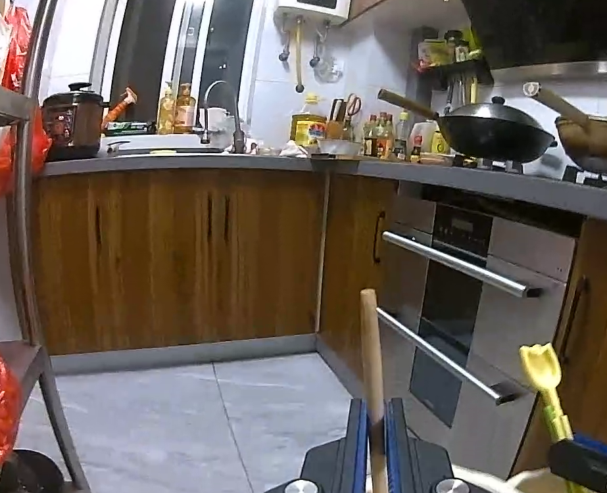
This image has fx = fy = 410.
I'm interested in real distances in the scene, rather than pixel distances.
How long would a straight line from pixel [183, 387] to pixel [89, 245] be? Roughly is fine. Answer in a sentence.
Answer:
The direct distance between pixel [183, 387] and pixel [89, 245] works out to 0.6 m.
which one is more distant pixel [472, 124] or pixel [286, 211]
Answer in a sentence.
Answer:
Measured from the camera, the farther of pixel [472, 124] and pixel [286, 211] is pixel [286, 211].
Depth reading at pixel [54, 366]? Roughly is fine. Answer in a sentence.
Answer:
Looking through the camera, pixel [54, 366] is about 1.3 m away.
What distance is pixel [463, 133] from the camera at? Roughly is fine. Answer in a sentence.
Answer:
Measured from the camera, pixel [463, 133] is 1.1 m away.
distance pixel [463, 133] and pixel [54, 366]
Roughly is fine. Answer in a sentence.
Answer:
Going straight from pixel [463, 133] to pixel [54, 366] covers 1.6 m.
